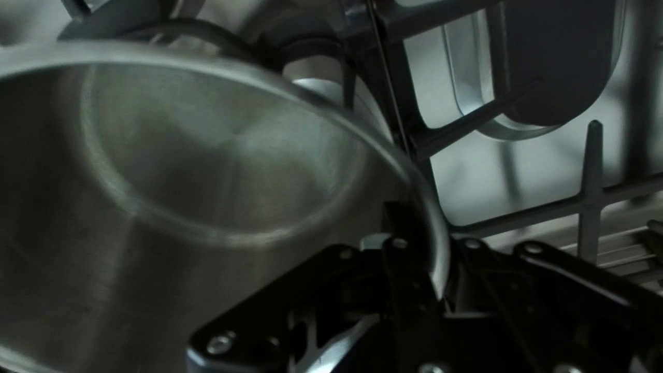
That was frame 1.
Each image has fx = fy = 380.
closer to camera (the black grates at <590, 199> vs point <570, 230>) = black grates at <590, 199>
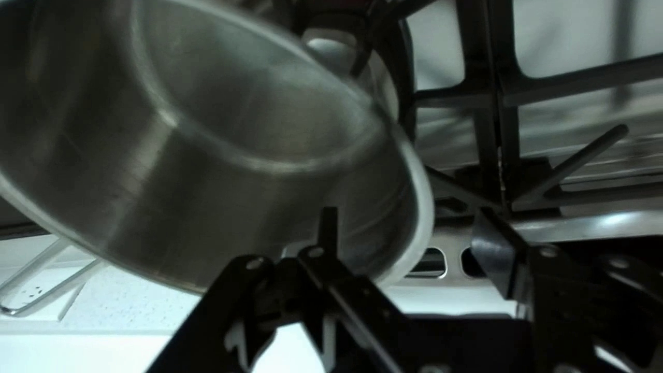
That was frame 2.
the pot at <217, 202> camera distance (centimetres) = 23.8
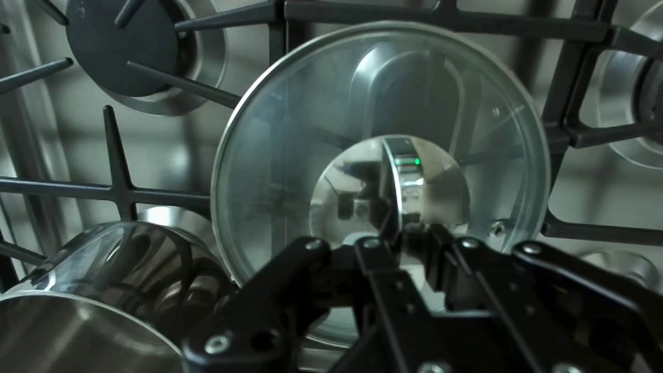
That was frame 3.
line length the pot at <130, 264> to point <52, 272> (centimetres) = 4.5
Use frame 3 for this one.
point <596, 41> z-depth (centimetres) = 25.1
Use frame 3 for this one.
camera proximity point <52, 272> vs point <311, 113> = point <311, 113>
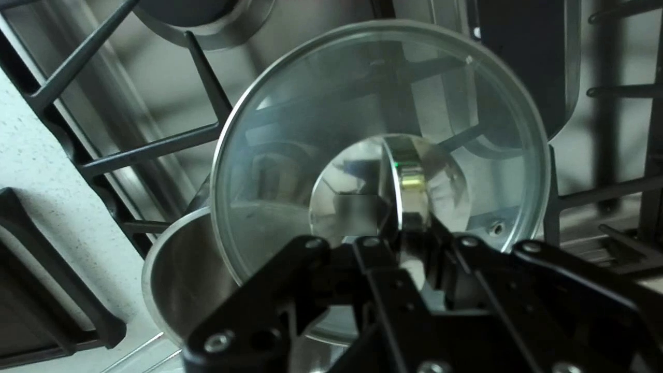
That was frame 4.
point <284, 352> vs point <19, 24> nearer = point <284, 352>
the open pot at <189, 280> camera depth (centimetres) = 27.9
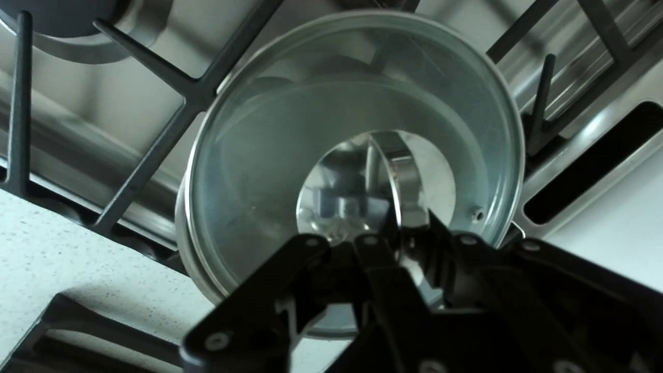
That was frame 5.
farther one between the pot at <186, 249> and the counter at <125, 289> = counter
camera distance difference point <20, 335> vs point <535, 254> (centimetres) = 26.2
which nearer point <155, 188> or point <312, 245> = point <312, 245>
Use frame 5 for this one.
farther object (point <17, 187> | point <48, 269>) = point <48, 269>
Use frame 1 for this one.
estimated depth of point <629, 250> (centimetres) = 32.9
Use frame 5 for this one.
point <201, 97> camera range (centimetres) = 26.3
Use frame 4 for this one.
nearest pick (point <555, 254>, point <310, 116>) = point <555, 254>
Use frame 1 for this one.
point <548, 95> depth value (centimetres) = 25.6
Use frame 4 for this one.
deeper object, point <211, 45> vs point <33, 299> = point <33, 299>
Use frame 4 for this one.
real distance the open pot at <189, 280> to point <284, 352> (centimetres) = 21.2
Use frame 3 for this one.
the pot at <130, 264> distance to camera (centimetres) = 26.8
